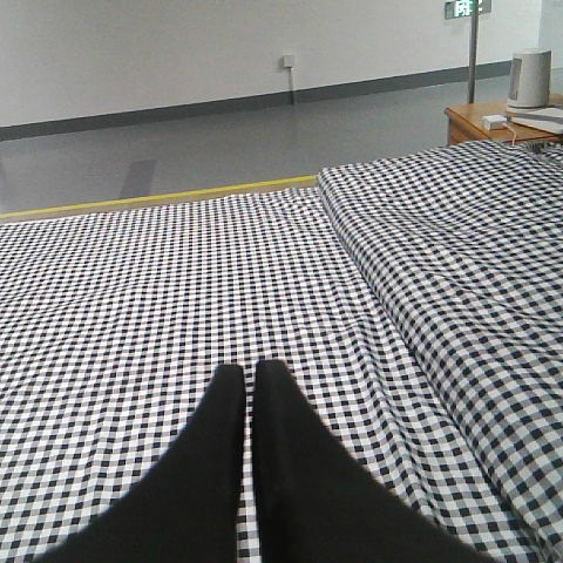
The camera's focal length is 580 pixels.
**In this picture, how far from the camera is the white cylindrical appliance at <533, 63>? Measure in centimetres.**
About 178.5 centimetres.

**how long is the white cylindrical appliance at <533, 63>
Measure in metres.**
About 0.181 metres.

